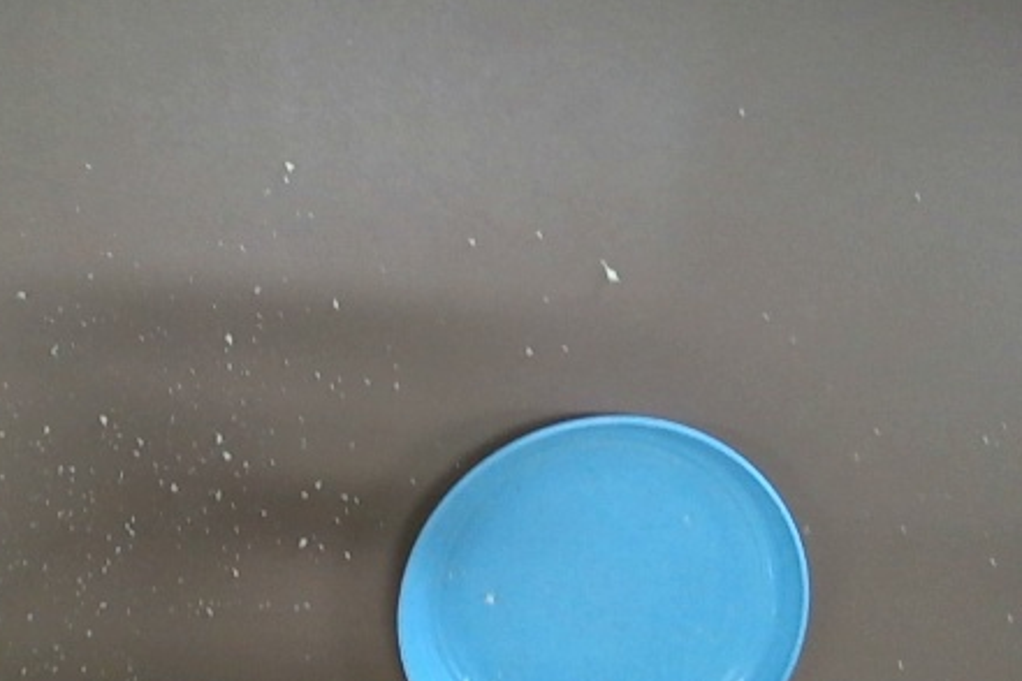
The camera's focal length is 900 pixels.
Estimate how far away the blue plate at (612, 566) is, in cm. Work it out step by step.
Real span: about 19.9 cm
Edges: (398, 641), (804, 567)
Span in pixels = sqrt((804 - 398)^2 + (641 - 567)^2) = 413 px
Distance from the camera = focal length * real span / span in pixels = 900 * 19.9 / 413 = 43.4 cm
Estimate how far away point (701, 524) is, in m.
0.436
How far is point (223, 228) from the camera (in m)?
0.405
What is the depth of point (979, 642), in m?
0.469
